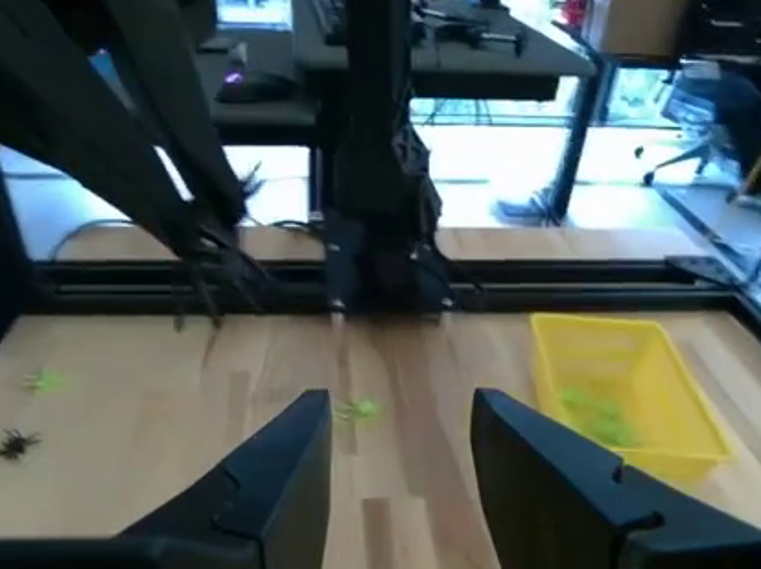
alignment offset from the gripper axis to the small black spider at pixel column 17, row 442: Left 10.3 inches; down 7.6 inches
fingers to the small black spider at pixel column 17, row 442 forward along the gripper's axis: 11.3 inches
